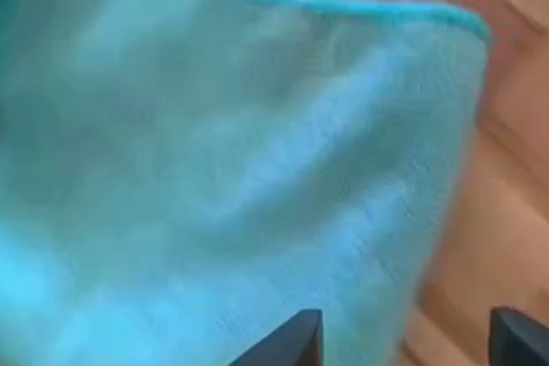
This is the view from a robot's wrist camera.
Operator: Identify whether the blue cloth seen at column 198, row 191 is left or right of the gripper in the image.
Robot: I'm going with left.
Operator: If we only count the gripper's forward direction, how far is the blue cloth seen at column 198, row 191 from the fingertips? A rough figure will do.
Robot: About 8 cm along the axis.
